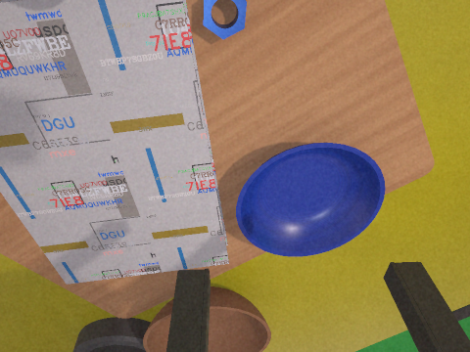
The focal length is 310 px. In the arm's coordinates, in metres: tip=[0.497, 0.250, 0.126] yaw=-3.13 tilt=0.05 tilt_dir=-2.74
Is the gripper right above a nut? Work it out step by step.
Nut: pixel (228, 27)
Spot straight below the gripper: (267, 163)
Error right in the picture ≈ -0.019 m
Error up in the picture ≈ 0.068 m
Picture right, in the arm's axes = (cos(yaw), sin(yaw)) = (cos(-3.13), sin(-3.13)) = (-1.000, -0.012)
Picture up, in the arm's axes = (-sin(yaw), cos(yaw)) = (0.012, -1.000)
Move = error right × picture right + error up × picture up = -0.019 × (-1.000, -0.012) + 0.068 × (0.012, -1.000) = (0.020, -0.068) m
Goal = tip + move = (0.497, 0.250) + (0.020, -0.068) = (0.517, 0.182) m
Length of the move = √(0.020² + (-0.068)²) = 0.071 m
Lined up (within 0.02 m)? 0.071 ≥ 0.02, so no
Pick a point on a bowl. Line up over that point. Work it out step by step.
Bowl: pixel (310, 199)
Spot straight below the gripper: (267, 163)
Error right in the picture ≈ 0.036 m
Error up in the picture ≈ -0.046 m
Picture right, in the arm's axes = (cos(yaw), sin(yaw)) = (cos(-3.13), sin(-3.13)) = (-1.000, -0.012)
Picture up, in the arm's axes = (-sin(yaw), cos(yaw)) = (0.012, -1.000)
Move = error right × picture right + error up × picture up = 0.036 × (-1.000, -0.012) + (-0.046) × (0.012, -1.000) = (-0.037, 0.046) m
Goal = tip + move = (0.497, 0.250) + (-0.037, 0.046) = (0.460, 0.296) m
Length of the move = √((-0.037)² + 0.046²) = 0.059 m
Lined up before the move (within 0.02 m)? 0.059 ≥ 0.02, so no
